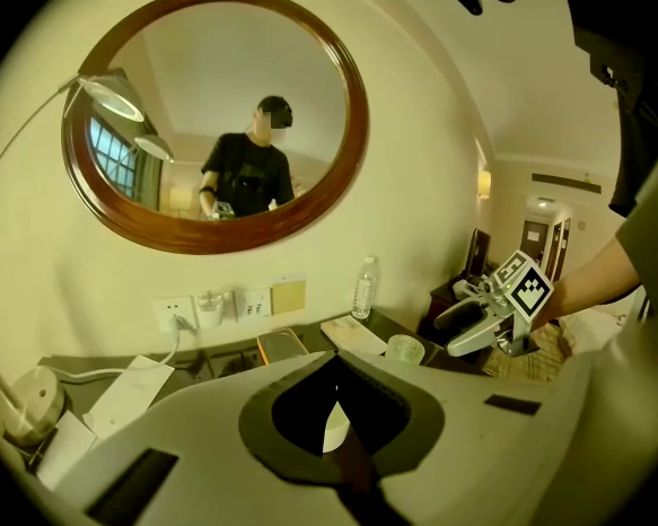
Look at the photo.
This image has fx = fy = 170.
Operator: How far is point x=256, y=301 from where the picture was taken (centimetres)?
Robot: 41.4 centimetres.
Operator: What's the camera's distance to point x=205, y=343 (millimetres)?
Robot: 358 millimetres.
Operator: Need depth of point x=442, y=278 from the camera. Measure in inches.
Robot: 48.6 inches.
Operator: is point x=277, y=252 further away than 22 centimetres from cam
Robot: Yes.
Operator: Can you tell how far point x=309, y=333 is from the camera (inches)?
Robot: 18.9 inches.
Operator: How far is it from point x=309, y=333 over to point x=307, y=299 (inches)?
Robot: 4.0 inches.
